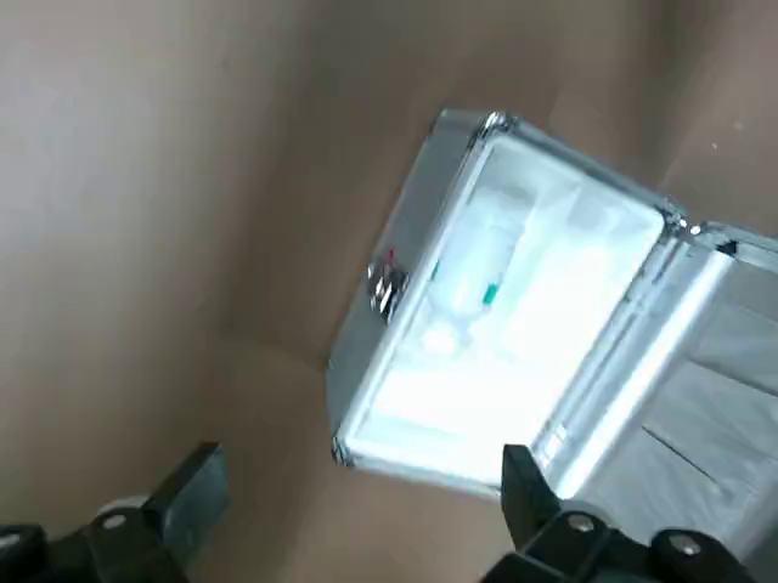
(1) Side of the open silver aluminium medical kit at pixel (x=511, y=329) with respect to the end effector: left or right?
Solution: right
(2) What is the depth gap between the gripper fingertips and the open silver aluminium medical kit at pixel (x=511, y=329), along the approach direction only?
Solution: 0.164 m
